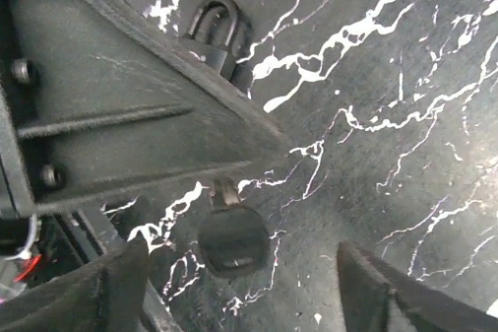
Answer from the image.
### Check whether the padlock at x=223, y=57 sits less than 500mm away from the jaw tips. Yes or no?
Yes.

